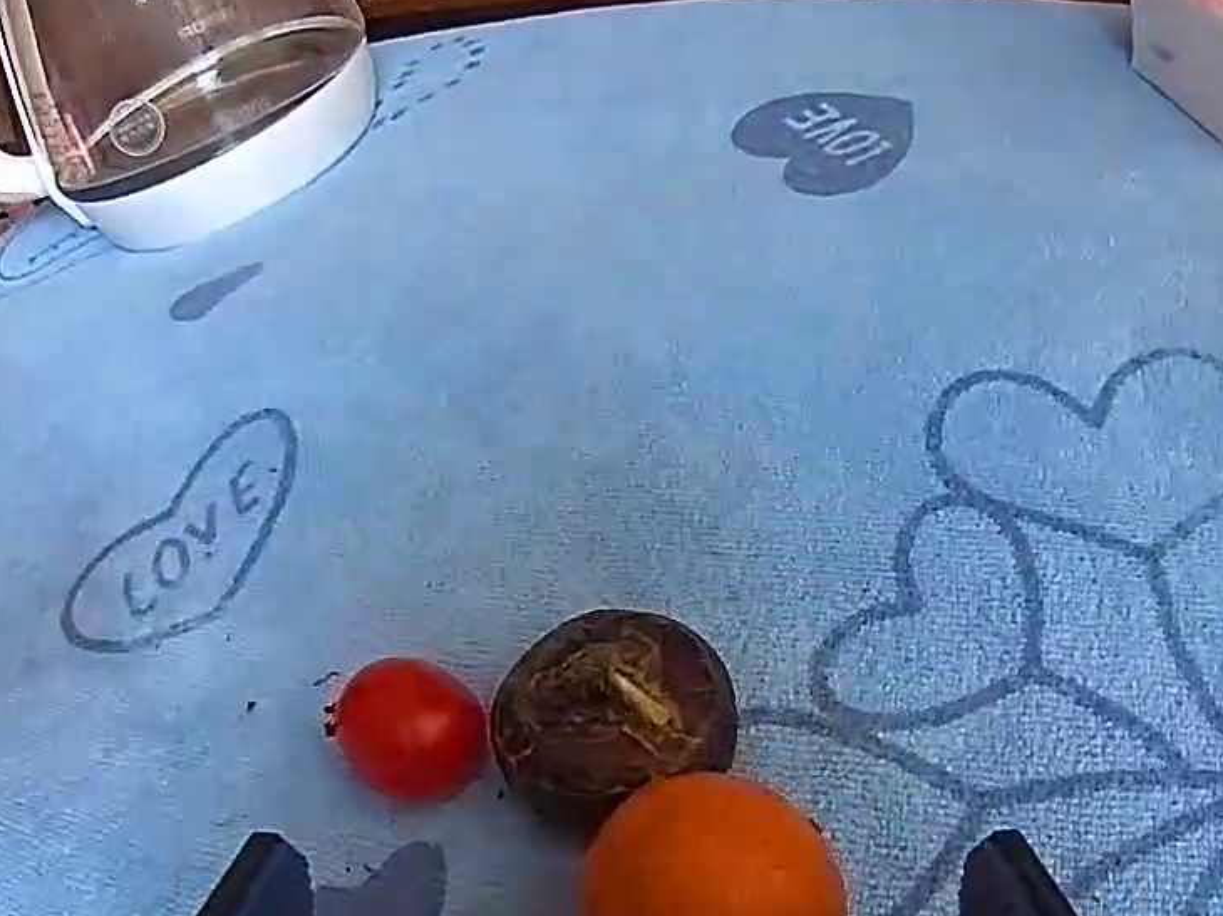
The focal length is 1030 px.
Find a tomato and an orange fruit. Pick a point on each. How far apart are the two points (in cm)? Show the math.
Tomato: at (409, 725), depth ≈ 17.3 cm
Orange fruit: at (707, 885), depth ≈ 12.9 cm
Difference in the image plane ≈ 5.0 cm
Depth difference = 17.3 − 12.9 = 4.4 cm
Distance = √(difference in the image plane² + depth difference²) = √(5.0² + 4.4²) = 6.7 cm
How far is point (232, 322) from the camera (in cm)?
31.5
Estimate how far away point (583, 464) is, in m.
0.235
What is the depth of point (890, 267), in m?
0.259
